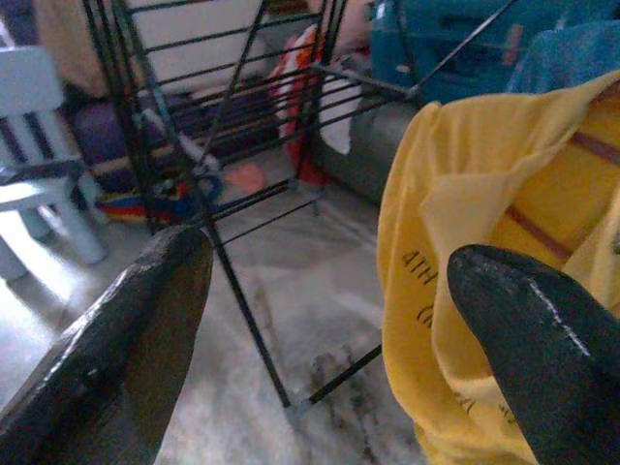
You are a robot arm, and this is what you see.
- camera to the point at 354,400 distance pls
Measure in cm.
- 80.5 cm
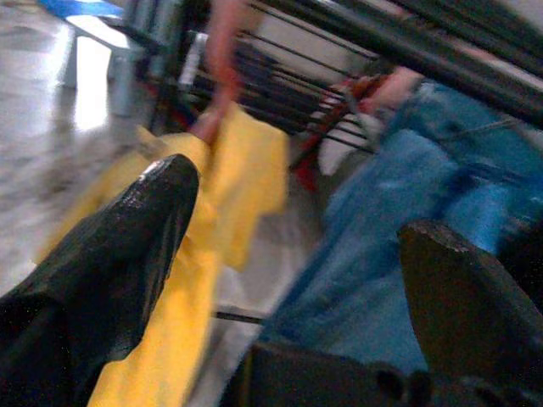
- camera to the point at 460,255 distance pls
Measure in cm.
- 7.3 cm
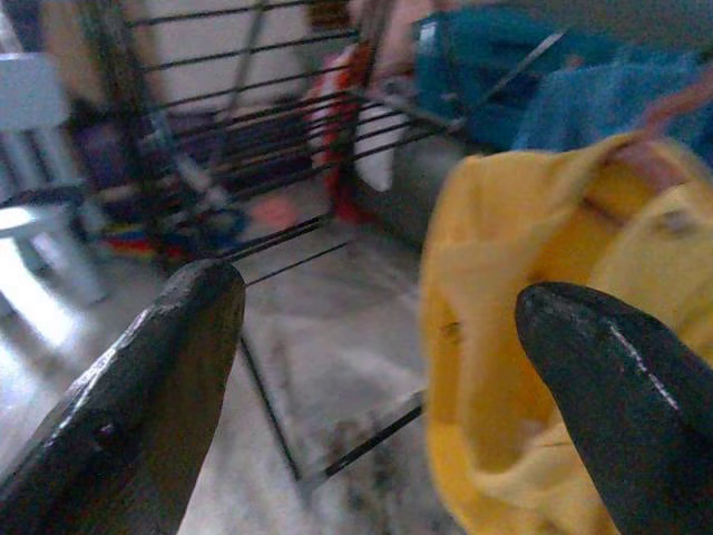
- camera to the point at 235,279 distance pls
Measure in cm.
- 9.3 cm
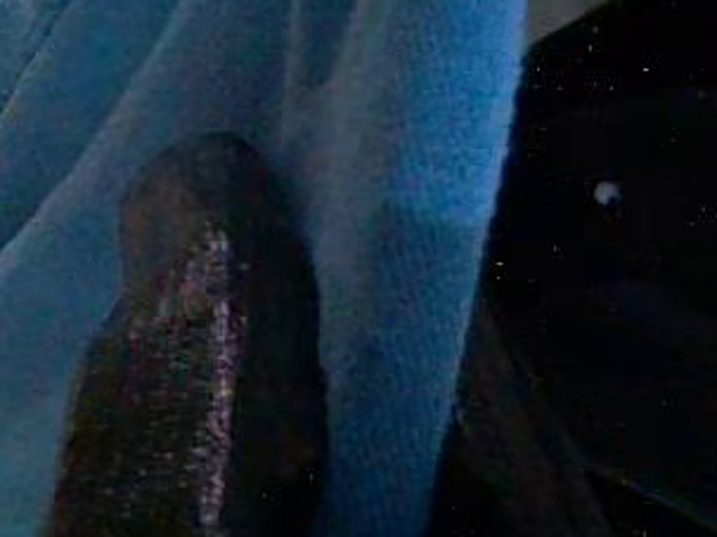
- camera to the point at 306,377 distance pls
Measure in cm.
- 6.2 cm
